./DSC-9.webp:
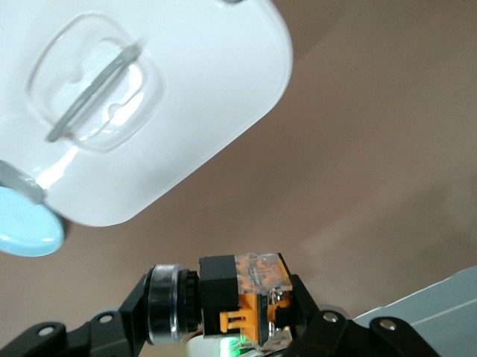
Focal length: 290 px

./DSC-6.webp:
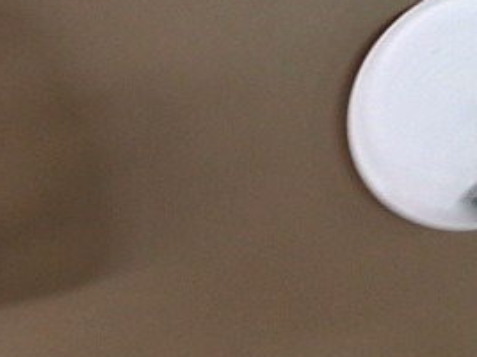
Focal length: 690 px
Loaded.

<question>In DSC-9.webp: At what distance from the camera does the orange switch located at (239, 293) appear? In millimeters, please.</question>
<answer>121</answer>
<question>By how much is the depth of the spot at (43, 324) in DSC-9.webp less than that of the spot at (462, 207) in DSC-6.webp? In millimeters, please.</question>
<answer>474</answer>
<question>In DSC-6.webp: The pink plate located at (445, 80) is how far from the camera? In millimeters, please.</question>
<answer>556</answer>
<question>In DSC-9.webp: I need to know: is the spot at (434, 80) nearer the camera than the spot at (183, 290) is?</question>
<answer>nope</answer>
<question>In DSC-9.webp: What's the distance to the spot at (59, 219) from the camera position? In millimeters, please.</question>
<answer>567</answer>
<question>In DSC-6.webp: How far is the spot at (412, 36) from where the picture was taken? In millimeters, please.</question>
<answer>543</answer>
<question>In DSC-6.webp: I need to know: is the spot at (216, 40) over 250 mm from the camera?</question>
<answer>yep</answer>
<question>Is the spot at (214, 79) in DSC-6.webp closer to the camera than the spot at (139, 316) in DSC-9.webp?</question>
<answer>nope</answer>
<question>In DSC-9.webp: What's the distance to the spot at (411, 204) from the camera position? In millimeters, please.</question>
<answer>530</answer>
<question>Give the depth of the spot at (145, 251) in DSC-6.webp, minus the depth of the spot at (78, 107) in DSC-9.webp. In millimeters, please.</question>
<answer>306</answer>
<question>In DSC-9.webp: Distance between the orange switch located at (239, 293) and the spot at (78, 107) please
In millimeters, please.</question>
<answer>249</answer>
